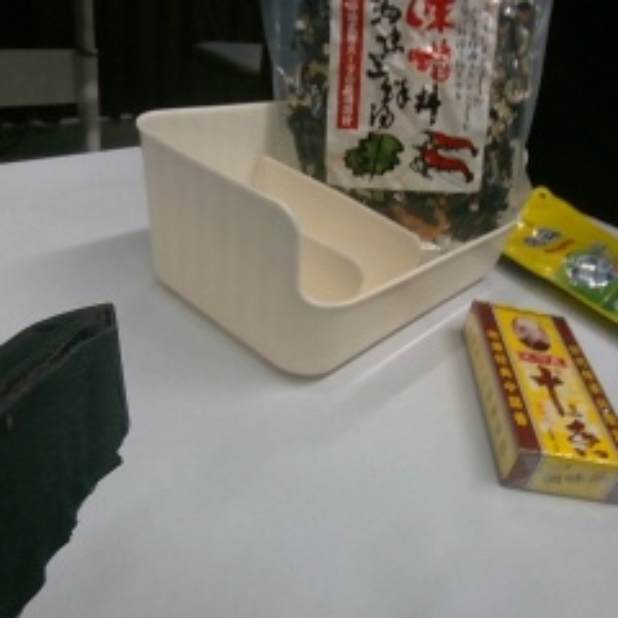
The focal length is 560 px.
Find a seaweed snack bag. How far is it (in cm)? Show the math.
Location: (408, 75)
Edge pixels: (289, 123), (529, 123)
Size in pixels = 529 - 289 = 240 px
Real size ≈ 15.1 cm
Distance = focal length · real size / size in pixels = 560 · 15.1 / 240 = 35.2 cm
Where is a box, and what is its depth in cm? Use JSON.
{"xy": [560, 439], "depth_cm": 24.3}
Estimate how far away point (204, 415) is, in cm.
24.5
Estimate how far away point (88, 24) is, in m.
1.534
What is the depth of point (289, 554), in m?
0.199
